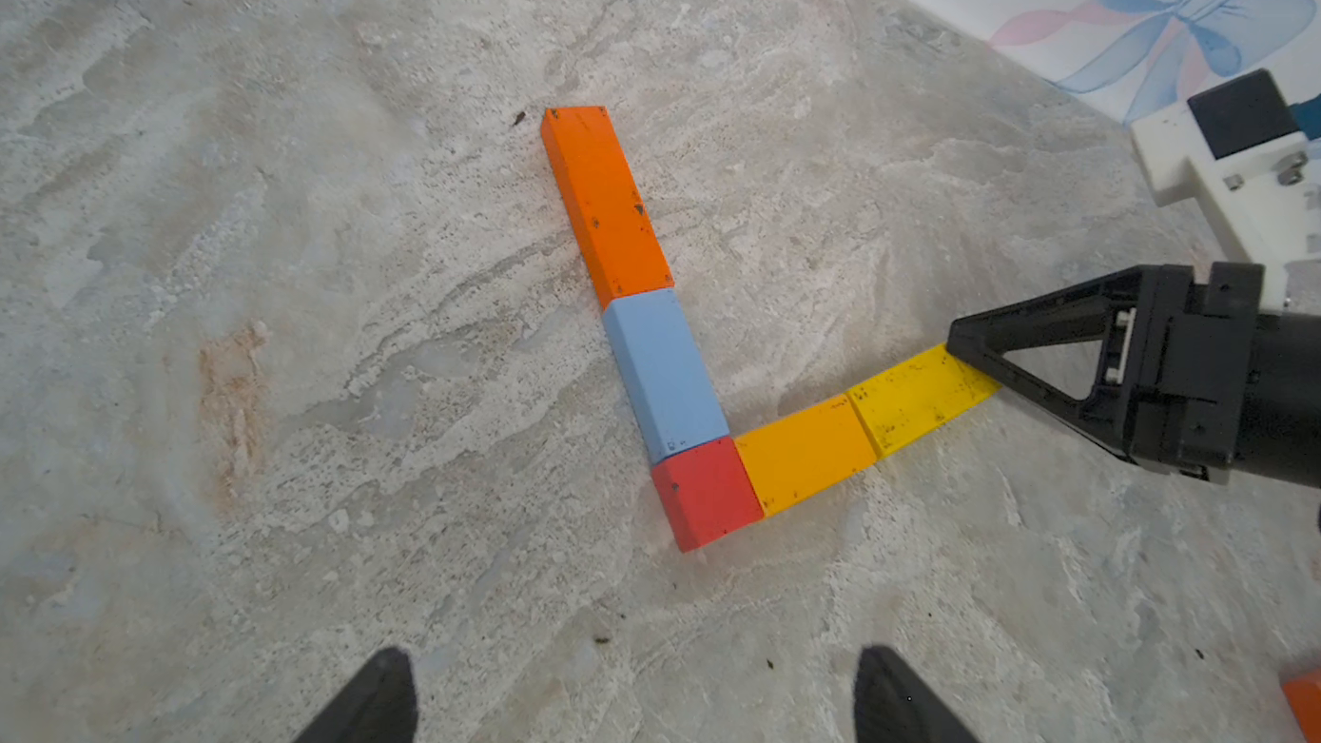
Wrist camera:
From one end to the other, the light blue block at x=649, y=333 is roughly 2.3 inches.
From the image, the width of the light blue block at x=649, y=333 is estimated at 1.2 inches.
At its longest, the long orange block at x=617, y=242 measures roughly 3.4 inches.
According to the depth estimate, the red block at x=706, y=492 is 9.0 inches from the camera.
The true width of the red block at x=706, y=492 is 1.3 inches.
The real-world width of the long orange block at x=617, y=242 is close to 1.2 inches.
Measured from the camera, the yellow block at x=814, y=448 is 9.9 inches away.
